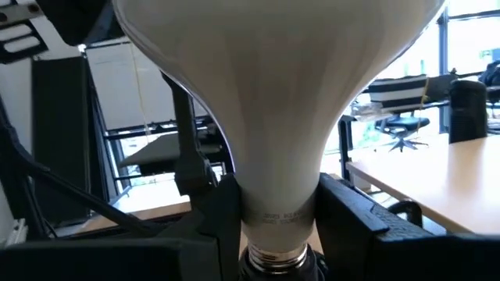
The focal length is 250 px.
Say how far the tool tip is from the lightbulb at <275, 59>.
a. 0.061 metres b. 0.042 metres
a

